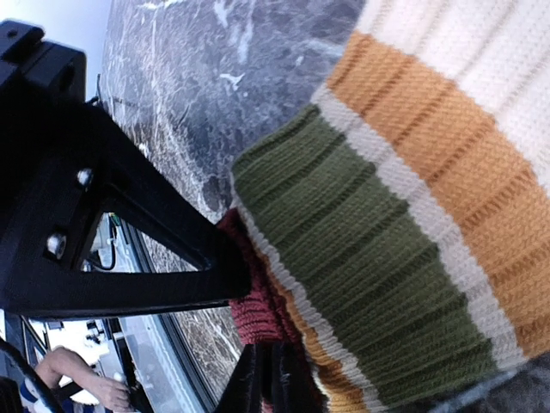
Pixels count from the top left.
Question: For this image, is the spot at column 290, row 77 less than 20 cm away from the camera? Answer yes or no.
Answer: Yes.

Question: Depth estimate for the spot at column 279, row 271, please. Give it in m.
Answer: 0.078 m.

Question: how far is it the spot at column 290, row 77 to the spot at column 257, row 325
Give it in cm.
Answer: 7.8 cm.

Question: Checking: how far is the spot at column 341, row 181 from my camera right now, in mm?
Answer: 64 mm.

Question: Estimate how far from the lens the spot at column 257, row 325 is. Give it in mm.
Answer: 90 mm.

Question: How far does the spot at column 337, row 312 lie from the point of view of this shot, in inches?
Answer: 2.6 in.

